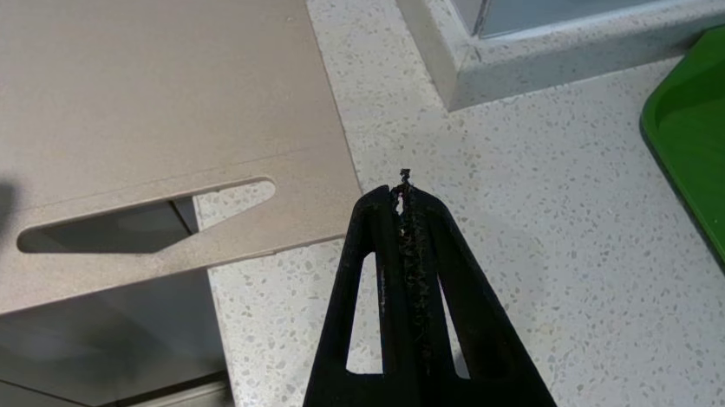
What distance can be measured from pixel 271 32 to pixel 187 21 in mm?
55

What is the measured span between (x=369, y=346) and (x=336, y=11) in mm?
231

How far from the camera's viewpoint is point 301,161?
329 millimetres

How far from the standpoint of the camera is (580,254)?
31.8cm

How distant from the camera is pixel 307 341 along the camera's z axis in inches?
11.48

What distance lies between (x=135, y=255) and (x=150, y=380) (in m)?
0.681

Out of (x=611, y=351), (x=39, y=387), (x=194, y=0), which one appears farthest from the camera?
(x=39, y=387)

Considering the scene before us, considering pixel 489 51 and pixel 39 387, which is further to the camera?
pixel 39 387

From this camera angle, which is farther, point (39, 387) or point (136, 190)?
point (39, 387)

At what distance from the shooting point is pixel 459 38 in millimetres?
332

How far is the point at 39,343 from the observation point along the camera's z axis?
0.602 meters

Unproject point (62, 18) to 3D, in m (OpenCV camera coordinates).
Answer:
(-0.193, -0.118, 0.355)

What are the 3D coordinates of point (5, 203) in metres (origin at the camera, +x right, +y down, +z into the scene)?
(-0.201, 0.000, 0.307)

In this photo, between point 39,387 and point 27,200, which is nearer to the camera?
point 27,200

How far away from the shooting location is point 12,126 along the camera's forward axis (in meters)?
0.324

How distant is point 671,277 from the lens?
0.312 metres

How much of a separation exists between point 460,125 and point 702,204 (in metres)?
0.148

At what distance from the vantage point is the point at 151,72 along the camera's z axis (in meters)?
0.343

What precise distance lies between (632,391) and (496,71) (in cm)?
19.2

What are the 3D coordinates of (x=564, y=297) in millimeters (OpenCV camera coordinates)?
(110, 51, 306)

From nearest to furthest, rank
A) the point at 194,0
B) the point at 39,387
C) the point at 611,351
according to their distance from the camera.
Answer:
the point at 611,351, the point at 194,0, the point at 39,387

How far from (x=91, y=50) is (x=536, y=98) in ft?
0.929

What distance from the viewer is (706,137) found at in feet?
1.164
